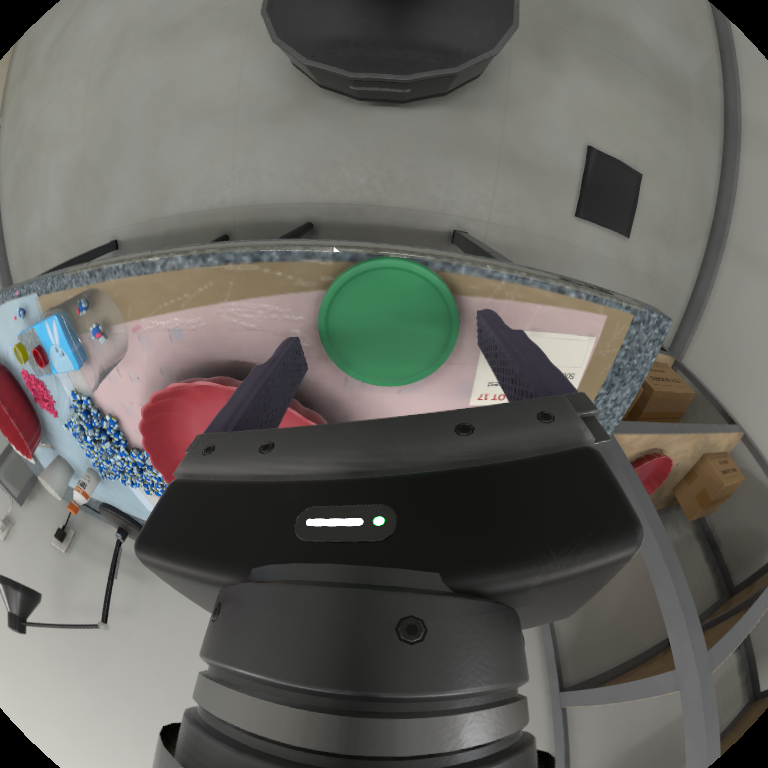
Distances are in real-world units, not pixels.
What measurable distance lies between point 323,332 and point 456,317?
0.289 feet

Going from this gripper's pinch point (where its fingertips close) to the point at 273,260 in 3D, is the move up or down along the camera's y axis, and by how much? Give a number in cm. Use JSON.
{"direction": "up", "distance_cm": 5.3}

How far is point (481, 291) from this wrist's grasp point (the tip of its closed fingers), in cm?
7.1

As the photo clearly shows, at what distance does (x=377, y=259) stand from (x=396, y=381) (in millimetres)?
89

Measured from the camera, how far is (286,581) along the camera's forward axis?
0.036m

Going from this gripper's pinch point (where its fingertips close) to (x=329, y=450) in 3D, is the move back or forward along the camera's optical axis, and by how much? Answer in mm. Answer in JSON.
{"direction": "back", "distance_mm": 114}

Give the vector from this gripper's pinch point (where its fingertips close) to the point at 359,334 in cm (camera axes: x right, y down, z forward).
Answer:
(-1.9, -0.6, 1.7)

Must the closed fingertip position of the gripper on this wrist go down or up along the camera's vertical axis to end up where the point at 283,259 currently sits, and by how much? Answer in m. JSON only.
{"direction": "up", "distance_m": 0.053}

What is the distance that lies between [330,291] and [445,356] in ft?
0.292

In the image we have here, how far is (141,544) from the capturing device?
0.155ft

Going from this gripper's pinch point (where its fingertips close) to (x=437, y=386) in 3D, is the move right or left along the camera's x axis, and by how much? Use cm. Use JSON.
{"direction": "right", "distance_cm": 3.9}

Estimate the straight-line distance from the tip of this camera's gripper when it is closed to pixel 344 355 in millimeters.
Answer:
41

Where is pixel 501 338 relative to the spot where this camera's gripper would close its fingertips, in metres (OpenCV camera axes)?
(0.052, 0.006, -0.051)

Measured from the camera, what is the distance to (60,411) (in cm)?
28.0

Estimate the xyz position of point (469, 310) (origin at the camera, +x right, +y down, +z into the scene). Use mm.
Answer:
(58, -50, 195)

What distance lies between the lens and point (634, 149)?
0.551m

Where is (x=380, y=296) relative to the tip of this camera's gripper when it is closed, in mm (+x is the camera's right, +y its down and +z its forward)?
(-5, -28, 0)

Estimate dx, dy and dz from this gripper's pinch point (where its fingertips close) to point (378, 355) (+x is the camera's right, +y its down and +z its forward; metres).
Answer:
(-0.006, 0.007, 0.026)

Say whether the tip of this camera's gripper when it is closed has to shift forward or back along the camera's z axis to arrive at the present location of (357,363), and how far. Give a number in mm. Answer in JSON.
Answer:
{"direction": "forward", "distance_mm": 30}

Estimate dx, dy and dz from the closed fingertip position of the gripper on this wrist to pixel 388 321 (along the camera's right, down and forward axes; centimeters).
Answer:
(0.0, -1.4, 1.0)
